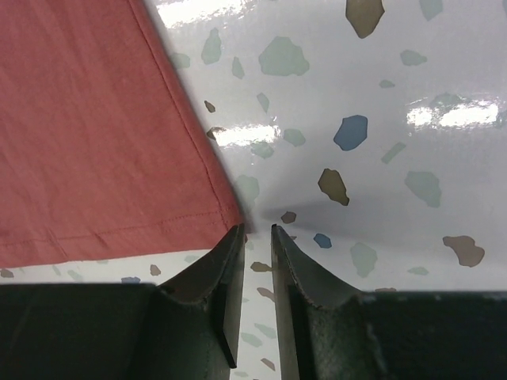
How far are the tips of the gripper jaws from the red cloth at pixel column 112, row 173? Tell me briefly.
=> 9.4cm away.
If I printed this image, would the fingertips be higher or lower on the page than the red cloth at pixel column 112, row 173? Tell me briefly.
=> The fingertips are lower in the image.
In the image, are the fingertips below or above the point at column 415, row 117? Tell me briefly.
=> The fingertips appear below the point at column 415, row 117 in the image.
